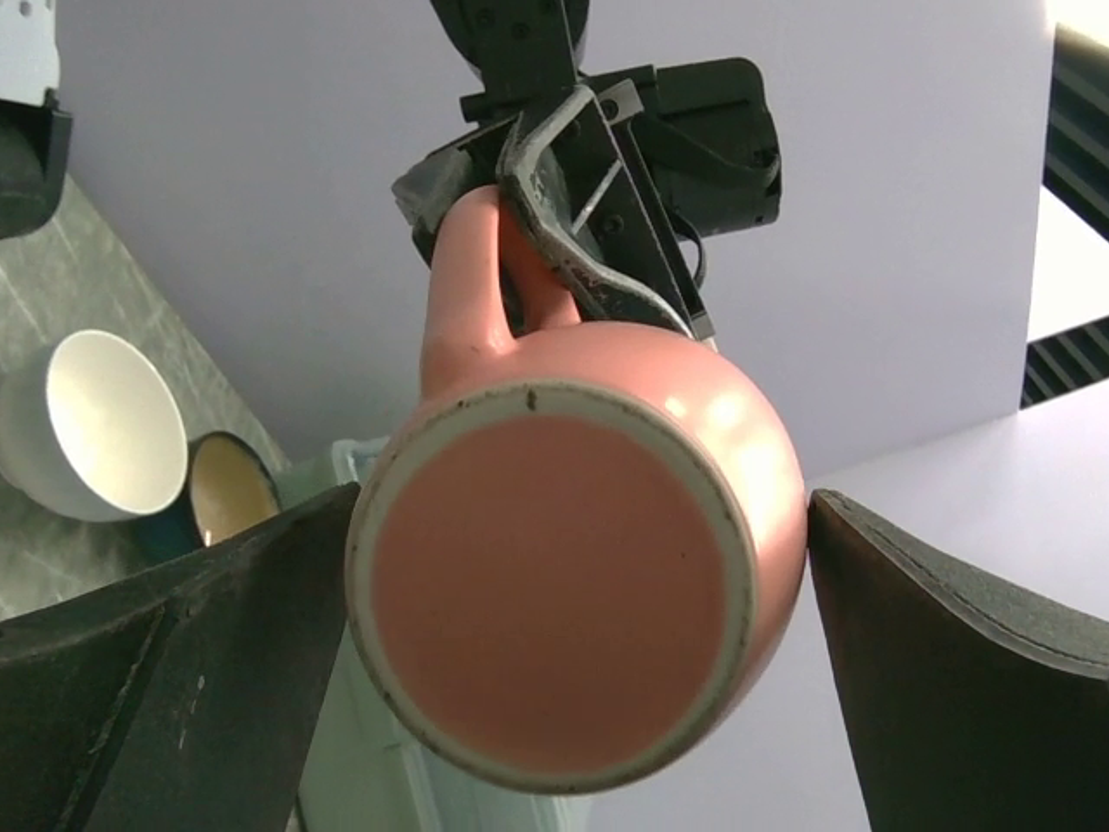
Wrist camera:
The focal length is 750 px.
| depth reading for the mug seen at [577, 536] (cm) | 10.0 |
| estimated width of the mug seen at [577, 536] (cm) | 6.3 |
